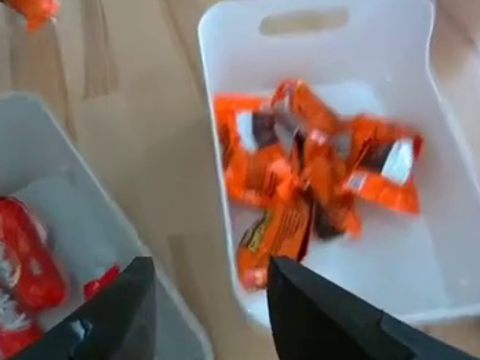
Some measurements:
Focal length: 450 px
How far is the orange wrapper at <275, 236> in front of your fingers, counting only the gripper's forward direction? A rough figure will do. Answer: The orange wrapper at <275, 236>: 14 centimeters.
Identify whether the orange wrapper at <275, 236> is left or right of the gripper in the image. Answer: The answer is right.
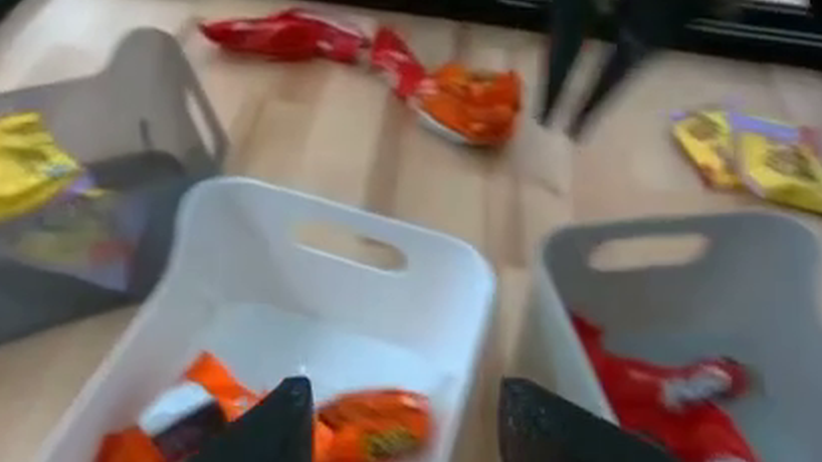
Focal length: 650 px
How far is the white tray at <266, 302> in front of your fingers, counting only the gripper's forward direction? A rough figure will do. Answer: The white tray at <266, 302>: 22 centimeters.
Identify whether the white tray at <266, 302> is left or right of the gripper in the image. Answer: The answer is left.
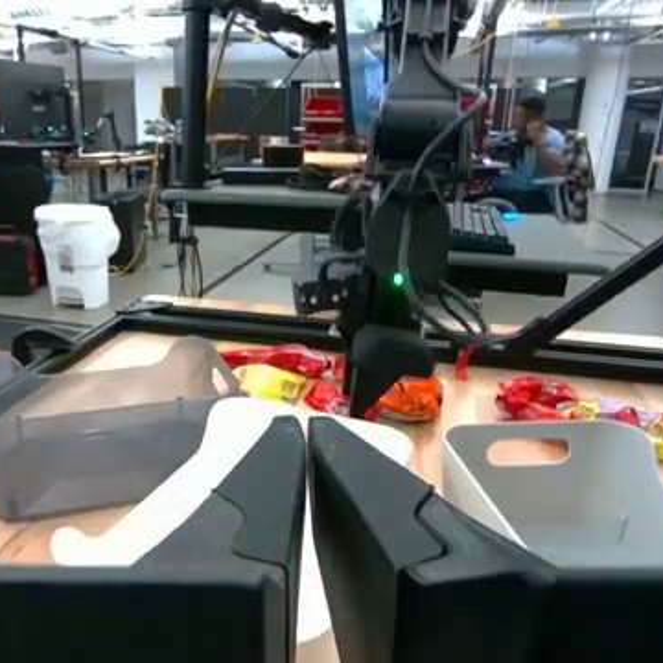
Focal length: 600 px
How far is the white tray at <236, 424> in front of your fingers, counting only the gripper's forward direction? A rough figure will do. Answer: The white tray at <236, 424>: 28 centimeters.
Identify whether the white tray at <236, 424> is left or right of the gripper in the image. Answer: The answer is left.
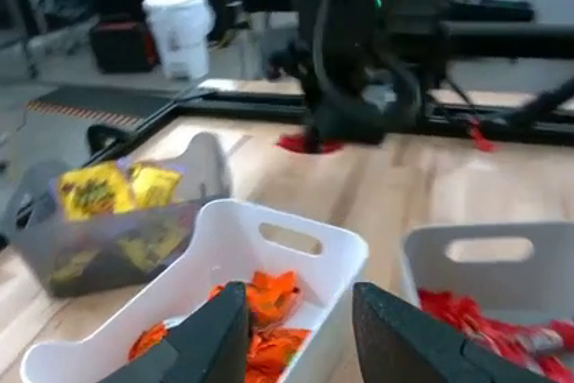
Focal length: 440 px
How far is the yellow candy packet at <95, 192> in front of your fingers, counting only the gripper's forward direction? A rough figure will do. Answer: The yellow candy packet at <95, 192>: 30 centimeters.
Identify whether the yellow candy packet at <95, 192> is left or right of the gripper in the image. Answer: The answer is left.
